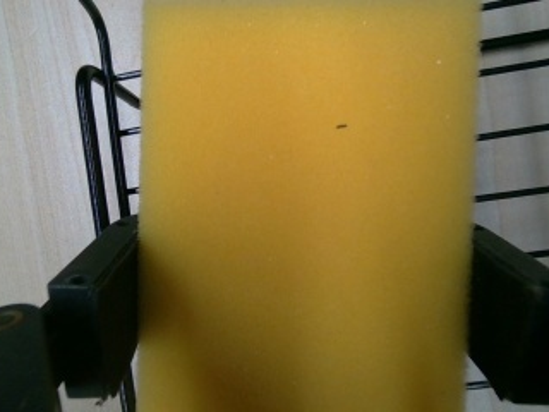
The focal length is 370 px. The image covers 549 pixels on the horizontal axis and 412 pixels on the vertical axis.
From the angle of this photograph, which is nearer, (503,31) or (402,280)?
(402,280)

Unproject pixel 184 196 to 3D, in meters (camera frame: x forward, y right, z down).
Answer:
(0.067, -0.016, -0.002)

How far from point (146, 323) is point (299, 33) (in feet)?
0.20

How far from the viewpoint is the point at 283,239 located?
65mm

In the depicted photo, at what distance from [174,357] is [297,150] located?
0.149ft

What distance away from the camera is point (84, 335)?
5.9cm

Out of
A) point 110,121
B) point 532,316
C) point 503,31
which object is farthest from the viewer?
point 503,31

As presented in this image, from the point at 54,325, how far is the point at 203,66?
5.0cm

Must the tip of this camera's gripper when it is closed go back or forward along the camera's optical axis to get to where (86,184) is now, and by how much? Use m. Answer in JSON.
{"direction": "forward", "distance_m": 0.036}

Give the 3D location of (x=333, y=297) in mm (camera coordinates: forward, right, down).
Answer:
(66, 10, 16)

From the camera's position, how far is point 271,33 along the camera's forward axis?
0.213ft

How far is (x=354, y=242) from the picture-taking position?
0.07 meters

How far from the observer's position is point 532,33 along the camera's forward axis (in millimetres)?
140

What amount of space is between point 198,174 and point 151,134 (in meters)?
0.01

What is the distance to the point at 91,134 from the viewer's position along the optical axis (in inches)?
4.05

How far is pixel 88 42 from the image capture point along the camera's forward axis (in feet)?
0.48

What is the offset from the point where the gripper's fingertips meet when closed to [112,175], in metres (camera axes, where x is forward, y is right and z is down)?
(0.035, -0.069, -0.019)

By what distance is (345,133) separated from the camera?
0.212 feet

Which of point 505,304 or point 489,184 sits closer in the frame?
point 505,304

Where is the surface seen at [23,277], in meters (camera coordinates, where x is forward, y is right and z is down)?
(0.150, -0.105, 0.030)

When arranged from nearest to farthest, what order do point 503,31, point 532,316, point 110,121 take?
point 532,316 < point 110,121 < point 503,31

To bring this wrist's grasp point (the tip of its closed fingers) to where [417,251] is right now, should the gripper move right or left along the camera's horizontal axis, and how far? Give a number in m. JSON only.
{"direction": "right", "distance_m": 0.022}

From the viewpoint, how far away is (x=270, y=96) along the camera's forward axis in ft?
0.21

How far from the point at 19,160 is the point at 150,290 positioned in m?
0.12

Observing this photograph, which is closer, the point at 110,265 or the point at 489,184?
the point at 110,265

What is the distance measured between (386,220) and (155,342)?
0.05 m

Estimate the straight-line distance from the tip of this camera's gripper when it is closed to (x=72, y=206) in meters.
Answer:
0.09
